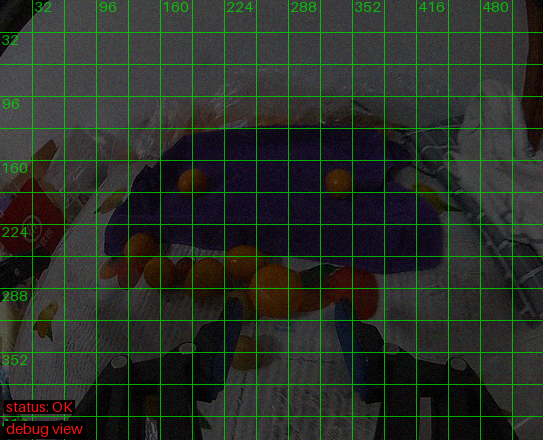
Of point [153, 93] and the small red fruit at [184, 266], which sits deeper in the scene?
point [153, 93]
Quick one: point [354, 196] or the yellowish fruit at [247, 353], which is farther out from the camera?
point [354, 196]
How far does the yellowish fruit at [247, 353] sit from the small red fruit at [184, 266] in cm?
10.2
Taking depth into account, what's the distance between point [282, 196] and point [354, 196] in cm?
8.2
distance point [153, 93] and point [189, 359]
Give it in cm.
61.0
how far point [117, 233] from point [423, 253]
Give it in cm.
33.9
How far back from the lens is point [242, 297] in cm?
18.0
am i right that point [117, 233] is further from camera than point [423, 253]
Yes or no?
Yes.
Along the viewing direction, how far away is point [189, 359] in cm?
6.2
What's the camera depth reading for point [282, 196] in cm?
27.7
